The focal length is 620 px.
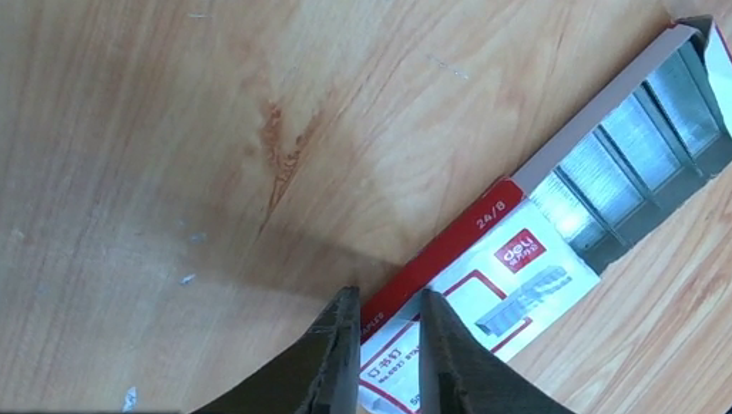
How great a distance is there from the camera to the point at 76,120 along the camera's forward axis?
0.381 ft

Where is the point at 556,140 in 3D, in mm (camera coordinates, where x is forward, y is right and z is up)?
(143, 45, 16)

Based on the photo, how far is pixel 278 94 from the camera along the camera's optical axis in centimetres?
12.3

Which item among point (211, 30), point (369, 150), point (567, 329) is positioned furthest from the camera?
point (567, 329)

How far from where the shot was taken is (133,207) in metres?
0.127

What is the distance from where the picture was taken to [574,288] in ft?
0.506

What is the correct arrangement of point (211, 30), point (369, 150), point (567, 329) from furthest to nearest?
point (567, 329) > point (369, 150) > point (211, 30)

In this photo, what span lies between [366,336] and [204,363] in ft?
0.132

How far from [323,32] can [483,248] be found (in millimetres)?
61

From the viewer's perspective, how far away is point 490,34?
0.129 meters

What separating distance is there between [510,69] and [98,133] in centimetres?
8.5

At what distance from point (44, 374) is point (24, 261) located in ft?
0.101

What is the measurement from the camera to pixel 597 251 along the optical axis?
0.507 ft

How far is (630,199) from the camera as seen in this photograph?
15.3 cm

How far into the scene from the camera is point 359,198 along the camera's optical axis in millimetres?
140

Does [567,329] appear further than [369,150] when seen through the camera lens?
Yes

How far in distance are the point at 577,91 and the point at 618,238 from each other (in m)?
0.041

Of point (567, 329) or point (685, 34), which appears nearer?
point (685, 34)

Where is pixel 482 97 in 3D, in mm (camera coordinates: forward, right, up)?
(135, 26, 24)

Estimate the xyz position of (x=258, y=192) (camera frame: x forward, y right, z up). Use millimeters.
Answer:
(133, -23, 3)

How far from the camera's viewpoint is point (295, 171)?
13.2cm

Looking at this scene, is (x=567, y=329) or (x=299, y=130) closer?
(x=299, y=130)
